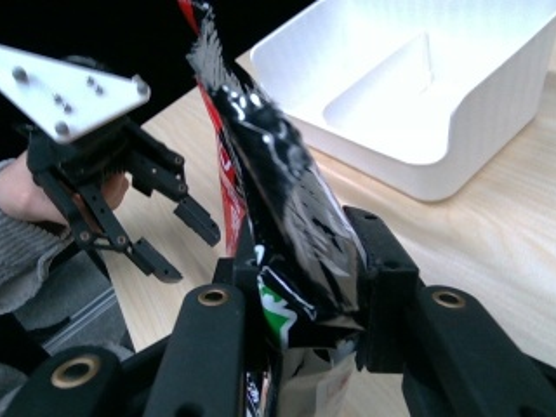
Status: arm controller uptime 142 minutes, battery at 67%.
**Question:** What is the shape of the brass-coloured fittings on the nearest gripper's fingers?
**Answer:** Round

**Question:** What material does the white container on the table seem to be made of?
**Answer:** Plastic

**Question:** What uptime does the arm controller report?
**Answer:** The arm controller reports an uptime of 142 minutes.

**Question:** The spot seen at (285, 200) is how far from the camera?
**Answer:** 7.0 centimetres

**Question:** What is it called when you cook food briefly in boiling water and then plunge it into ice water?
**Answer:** Blanching

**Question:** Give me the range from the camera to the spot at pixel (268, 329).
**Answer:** 7.5 centimetres

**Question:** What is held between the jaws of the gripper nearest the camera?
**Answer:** A shiny black and red packet

